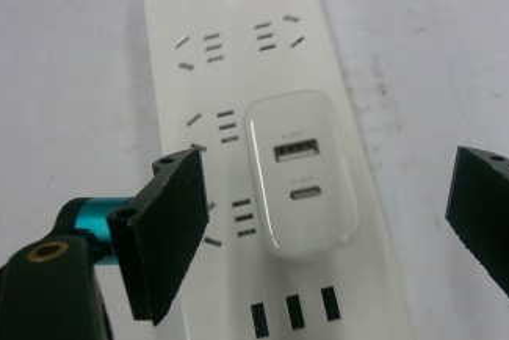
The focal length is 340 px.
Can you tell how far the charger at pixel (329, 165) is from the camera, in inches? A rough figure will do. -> Somewhere near 6 inches.
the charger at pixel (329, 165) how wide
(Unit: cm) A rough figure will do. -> Maybe 4 centimetres.
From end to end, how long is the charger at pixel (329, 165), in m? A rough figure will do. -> About 0.07 metres.
